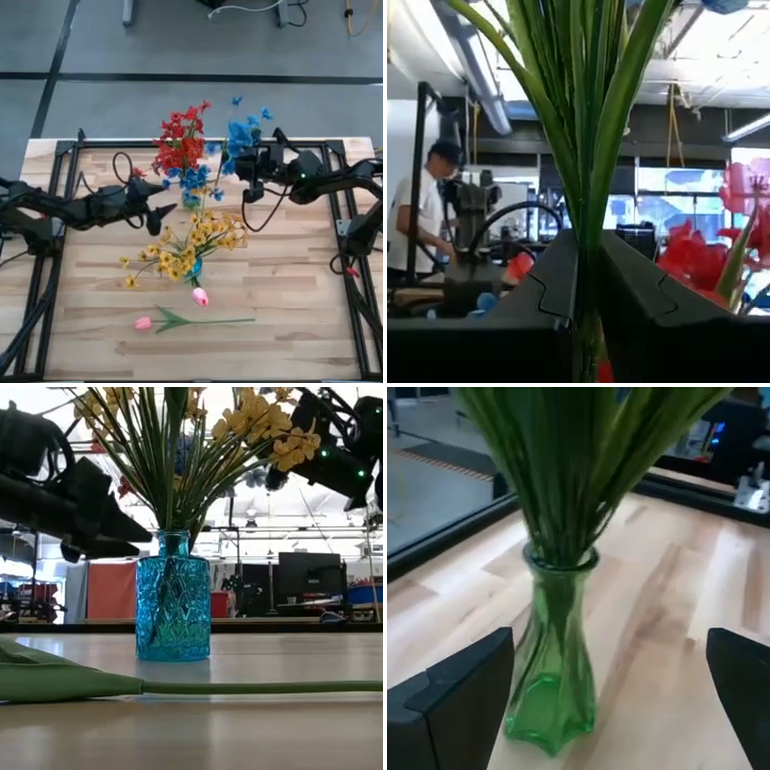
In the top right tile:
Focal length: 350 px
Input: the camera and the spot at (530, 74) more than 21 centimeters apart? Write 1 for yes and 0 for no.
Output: 0
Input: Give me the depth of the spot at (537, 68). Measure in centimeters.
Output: 10.8 centimeters
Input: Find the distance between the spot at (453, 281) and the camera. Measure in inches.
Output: 14.3 inches
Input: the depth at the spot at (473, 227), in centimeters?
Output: 48.6 centimeters
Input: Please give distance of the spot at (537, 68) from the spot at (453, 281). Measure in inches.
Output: 12.3 inches
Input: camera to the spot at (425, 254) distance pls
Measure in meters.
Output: 1.765 meters
